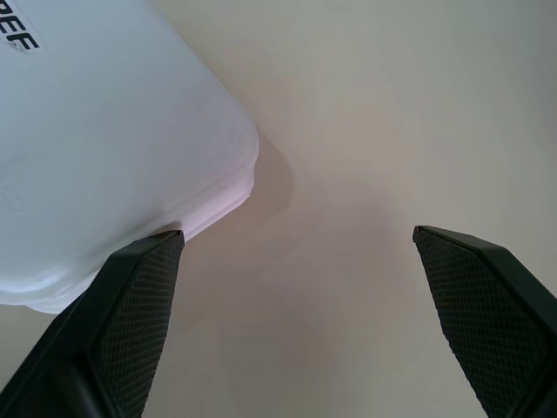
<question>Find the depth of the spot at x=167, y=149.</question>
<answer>9.3 cm.</answer>
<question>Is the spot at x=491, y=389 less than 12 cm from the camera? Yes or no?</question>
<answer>Yes.</answer>
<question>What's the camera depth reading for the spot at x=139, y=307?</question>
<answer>6.8 cm.</answer>
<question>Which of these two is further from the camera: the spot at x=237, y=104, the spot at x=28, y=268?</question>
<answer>The spot at x=237, y=104.</answer>
